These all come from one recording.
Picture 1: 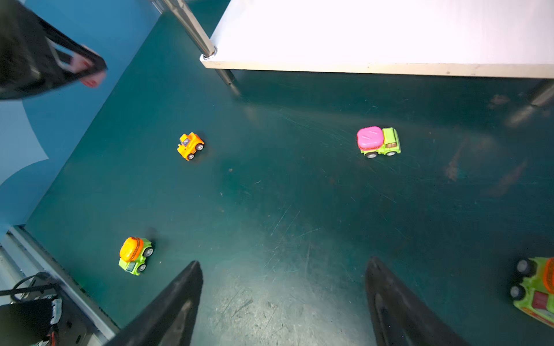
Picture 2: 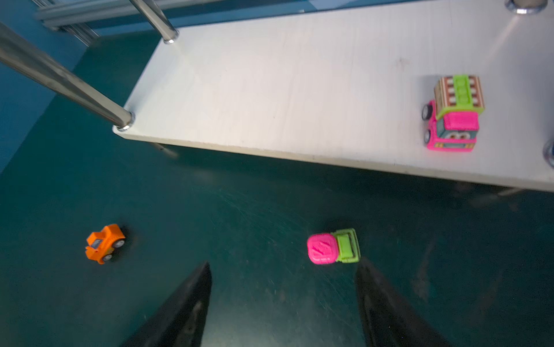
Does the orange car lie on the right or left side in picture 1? Left
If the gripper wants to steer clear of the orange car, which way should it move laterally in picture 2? Right
